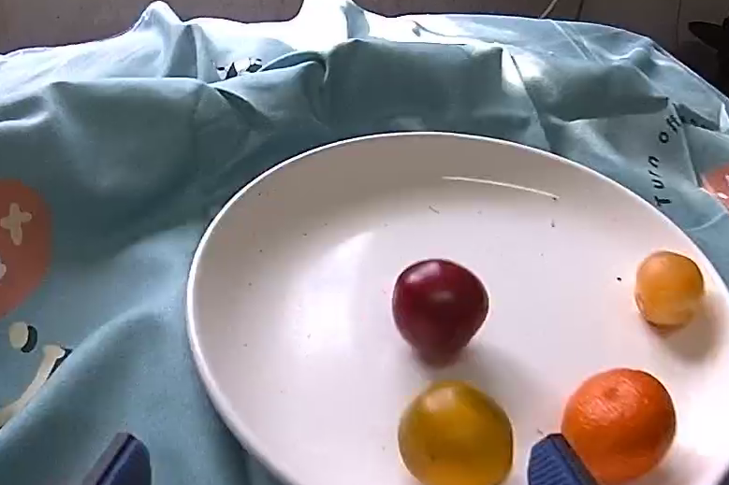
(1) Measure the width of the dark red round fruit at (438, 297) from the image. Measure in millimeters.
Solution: Just about 38 mm.
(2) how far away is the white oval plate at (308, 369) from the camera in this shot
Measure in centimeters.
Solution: Estimated at 23.7 cm.
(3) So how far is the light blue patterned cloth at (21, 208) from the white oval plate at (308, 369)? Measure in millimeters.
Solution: That's roughly 172 mm.
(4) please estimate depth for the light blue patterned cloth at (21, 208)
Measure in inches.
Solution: It's roughly 10.5 in from the lens.
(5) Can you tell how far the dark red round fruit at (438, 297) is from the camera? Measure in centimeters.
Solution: It's about 22.3 cm away.
